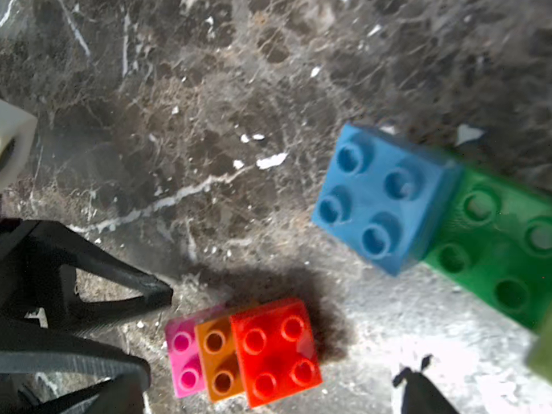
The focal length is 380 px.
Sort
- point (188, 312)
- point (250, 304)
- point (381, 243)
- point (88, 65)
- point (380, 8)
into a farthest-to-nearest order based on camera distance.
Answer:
point (88, 65) > point (188, 312) > point (250, 304) > point (380, 8) > point (381, 243)

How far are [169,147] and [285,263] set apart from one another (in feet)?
0.34

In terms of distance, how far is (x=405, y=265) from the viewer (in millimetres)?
114

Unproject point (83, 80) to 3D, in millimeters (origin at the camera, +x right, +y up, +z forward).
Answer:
(-155, 95, 296)

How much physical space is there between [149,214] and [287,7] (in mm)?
154

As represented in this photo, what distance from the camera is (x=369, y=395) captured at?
6.54 inches

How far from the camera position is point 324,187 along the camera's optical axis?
0.405ft

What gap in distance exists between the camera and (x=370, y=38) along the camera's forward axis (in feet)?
0.47

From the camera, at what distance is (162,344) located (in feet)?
0.86

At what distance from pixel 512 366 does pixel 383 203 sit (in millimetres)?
70

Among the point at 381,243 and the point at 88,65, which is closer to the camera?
the point at 381,243

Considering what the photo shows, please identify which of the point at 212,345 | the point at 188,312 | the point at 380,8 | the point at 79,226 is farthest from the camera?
the point at 79,226

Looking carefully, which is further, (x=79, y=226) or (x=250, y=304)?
(x=79, y=226)

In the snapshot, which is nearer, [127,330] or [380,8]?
[380,8]

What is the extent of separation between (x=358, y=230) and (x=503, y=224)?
0.130 feet

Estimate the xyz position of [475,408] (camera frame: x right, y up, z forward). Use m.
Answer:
(0.069, -0.064, 0.141)

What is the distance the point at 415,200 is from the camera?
10.5 cm

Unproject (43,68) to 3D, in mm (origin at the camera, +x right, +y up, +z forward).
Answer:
(-217, 121, 343)

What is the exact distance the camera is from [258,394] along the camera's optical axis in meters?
0.16

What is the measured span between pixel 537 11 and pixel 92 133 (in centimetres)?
29.0

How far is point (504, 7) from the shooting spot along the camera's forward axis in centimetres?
11.7

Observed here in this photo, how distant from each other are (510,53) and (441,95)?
2.3cm

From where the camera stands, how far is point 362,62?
148 mm
